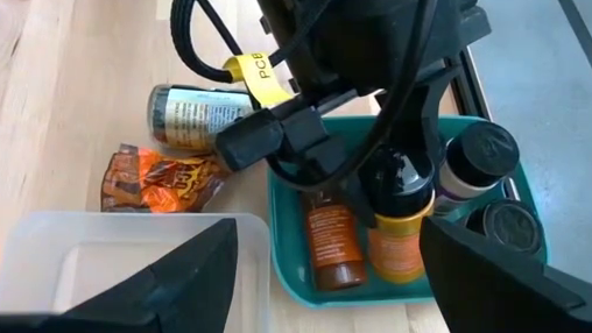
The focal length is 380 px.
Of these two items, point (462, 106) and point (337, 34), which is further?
point (462, 106)

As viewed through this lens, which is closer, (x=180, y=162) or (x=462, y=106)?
(x=180, y=162)

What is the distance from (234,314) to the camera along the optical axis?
318 millimetres

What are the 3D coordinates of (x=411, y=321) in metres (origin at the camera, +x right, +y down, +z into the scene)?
(0.101, 0.136, 0.331)

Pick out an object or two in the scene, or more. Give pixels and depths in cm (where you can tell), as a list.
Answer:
- teal bin (288, 250)
- red-brown bottle (333, 245): 30.6 cm
- orange label (401, 232): 25.0 cm

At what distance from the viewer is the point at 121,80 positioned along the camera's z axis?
1.318 feet

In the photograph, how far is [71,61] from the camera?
406mm

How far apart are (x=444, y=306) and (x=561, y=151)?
170.4 centimetres

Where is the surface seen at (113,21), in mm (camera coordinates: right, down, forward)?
(-209, -166, 433)

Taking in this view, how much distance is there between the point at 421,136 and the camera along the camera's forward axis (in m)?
0.25

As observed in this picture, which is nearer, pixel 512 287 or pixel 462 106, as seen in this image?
pixel 512 287

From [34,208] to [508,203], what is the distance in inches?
15.38

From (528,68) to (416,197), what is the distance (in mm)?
1748

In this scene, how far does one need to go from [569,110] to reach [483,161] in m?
1.65

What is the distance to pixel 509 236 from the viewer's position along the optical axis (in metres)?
0.26

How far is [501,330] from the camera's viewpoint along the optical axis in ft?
0.24

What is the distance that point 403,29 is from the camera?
0.16m

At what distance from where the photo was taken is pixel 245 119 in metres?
0.20
